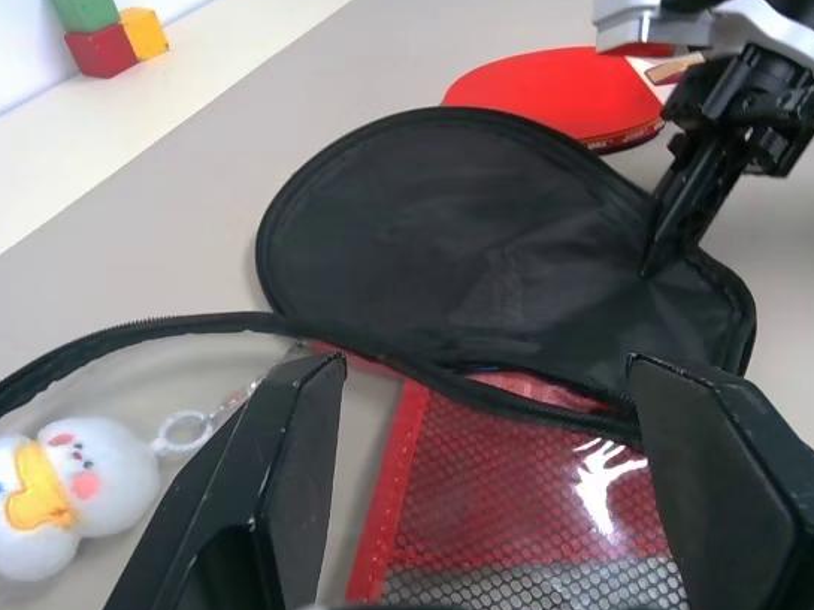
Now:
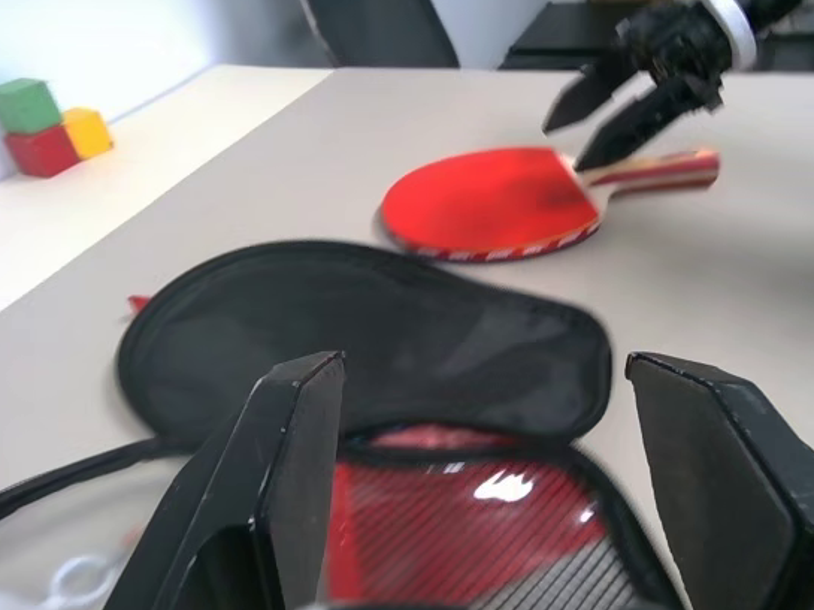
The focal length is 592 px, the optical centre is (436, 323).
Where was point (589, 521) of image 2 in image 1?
hidden
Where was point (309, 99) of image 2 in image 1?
[361, 2]
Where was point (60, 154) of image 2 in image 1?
[119, 54]
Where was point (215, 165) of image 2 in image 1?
[272, 65]
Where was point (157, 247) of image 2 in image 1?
[222, 142]
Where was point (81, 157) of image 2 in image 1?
[139, 58]
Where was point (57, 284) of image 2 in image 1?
[130, 176]
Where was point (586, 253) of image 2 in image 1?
[651, 152]
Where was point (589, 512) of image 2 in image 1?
hidden
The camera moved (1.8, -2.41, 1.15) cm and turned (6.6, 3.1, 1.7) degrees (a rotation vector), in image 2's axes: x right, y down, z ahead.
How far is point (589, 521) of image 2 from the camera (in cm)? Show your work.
Same point in image 1: hidden, so can't triangulate
Estimated depth ~ 23.6 cm
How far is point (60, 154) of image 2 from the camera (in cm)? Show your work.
Same point in image 1: (119, 54)
Lens distortion: small
With the camera's turn undone = (119, 54) rotated by (-6.6, -3.1, -1.7) degrees = (85, 135)
Disparity in x = 85 - 60 = 25 px
Pixels from centre = 85 - 436 = -351 px
Depth = (focal length * move right - pixels from centre * move ahead) / disparity = (592 * 1.8 - (-351) * 1.15) / 25 = (1065.6 - (-403.65)) / 25 = 1469.25 / 25 = 58.8 cm
